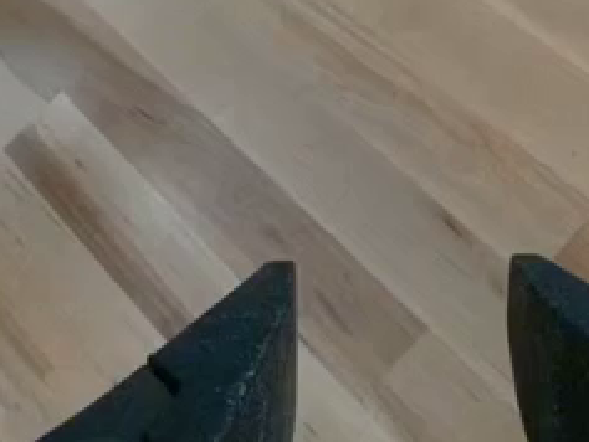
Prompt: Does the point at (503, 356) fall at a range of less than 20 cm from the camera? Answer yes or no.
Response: no

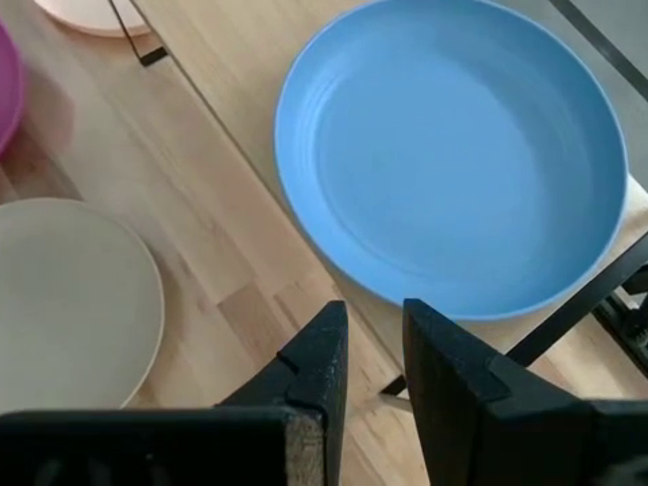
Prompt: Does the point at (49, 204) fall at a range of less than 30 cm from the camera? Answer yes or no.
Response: no

